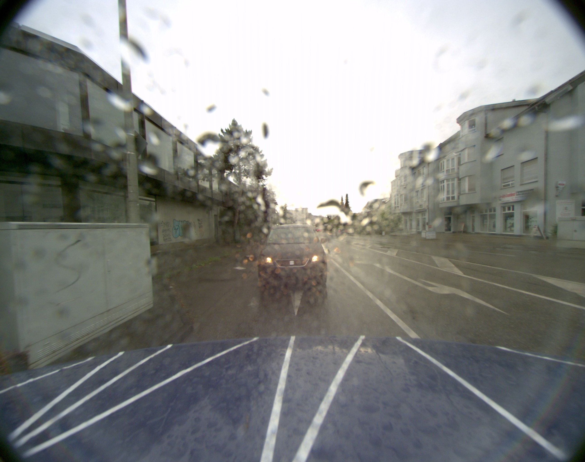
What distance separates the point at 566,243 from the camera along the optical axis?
10.4 m

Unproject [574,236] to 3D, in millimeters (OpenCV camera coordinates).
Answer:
(13811, 149, 10114)

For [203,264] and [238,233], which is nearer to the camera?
[203,264]

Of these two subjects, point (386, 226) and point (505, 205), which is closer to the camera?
point (505, 205)

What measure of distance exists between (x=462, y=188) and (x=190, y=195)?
2542 centimetres

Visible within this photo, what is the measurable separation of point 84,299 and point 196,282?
4.07 metres

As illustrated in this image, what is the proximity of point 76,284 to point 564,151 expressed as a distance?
80.4ft

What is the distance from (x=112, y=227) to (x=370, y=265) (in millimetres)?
11624

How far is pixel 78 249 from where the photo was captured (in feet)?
8.34

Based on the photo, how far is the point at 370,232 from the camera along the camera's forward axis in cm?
4149

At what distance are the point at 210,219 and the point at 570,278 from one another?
20665 millimetres

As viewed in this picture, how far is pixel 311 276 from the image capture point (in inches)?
194

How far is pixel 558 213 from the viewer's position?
1403 centimetres

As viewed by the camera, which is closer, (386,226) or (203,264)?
(203,264)

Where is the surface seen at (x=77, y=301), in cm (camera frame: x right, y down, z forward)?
(-264, 83, 251)

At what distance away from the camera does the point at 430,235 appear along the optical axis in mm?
19508

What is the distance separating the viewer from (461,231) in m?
24.6

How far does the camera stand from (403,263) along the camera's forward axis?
8.89 meters

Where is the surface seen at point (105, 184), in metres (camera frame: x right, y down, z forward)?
(-7.53, -1.94, 8.23)

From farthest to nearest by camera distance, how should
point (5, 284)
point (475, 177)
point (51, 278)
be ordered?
point (475, 177) → point (51, 278) → point (5, 284)

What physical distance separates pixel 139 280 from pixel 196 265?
491cm

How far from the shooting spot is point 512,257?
30.8 feet

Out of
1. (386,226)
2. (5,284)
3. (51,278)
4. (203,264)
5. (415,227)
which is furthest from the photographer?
(386,226)
